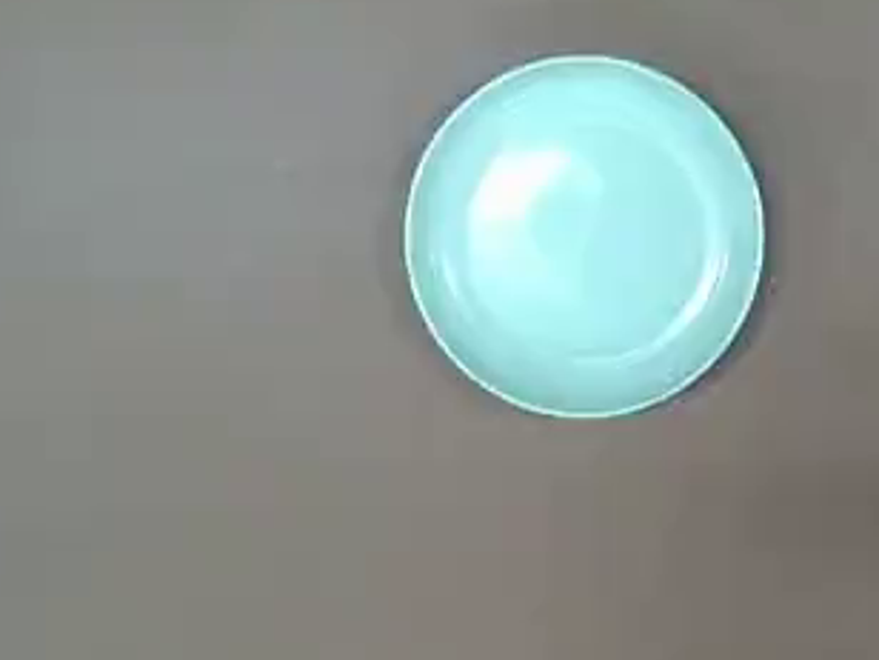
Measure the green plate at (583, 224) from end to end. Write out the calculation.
True span ≈ 19.8 cm
Edge pixels: (585, 58), (585, 415)
Apparent span = 415 − 58 = 357 px
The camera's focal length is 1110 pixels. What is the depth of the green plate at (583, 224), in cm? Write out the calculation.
Depth = focal length × true span / apparent span = 1110 × 19.8 / 357 = 61.6 cm
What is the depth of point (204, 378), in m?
0.660
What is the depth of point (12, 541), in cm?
67.8
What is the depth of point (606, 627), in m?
0.672
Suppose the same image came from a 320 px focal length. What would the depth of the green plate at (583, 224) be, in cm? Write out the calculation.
Depth = focal length × true span / apparent span = 320 × 19.8 / 357 = 17.7 cm
